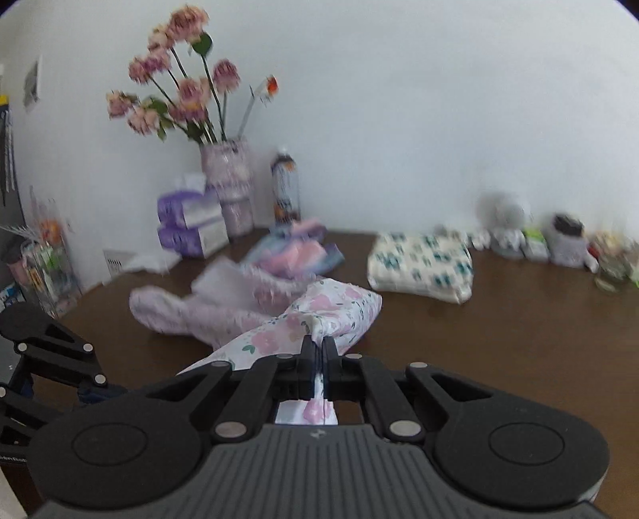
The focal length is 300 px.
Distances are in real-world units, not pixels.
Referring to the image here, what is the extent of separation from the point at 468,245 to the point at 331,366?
0.608m

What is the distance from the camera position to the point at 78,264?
1.379 meters

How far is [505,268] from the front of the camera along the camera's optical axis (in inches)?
19.80

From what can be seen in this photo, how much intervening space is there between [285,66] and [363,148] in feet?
0.936

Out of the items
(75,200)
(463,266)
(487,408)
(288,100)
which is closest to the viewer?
(487,408)

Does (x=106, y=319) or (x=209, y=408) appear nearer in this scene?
(x=209, y=408)

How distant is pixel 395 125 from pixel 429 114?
0.081 meters

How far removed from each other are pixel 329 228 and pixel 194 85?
1.558 feet

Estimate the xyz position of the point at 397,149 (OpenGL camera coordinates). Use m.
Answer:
(0.173, 0.268, -0.613)

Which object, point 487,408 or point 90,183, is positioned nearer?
point 487,408

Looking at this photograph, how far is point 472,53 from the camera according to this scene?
1.474ft

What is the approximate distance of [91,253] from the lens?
4.125 ft

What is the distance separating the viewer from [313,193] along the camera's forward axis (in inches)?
28.57

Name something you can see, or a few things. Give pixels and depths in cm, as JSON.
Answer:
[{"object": "tabletop", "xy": [499, 339], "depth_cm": 33.4}]

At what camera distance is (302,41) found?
55.2 centimetres

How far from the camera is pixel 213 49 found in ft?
2.013

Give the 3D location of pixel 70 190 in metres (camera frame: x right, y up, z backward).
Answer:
(-1.310, 0.419, -1.116)

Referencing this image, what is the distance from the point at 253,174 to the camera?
0.748 m
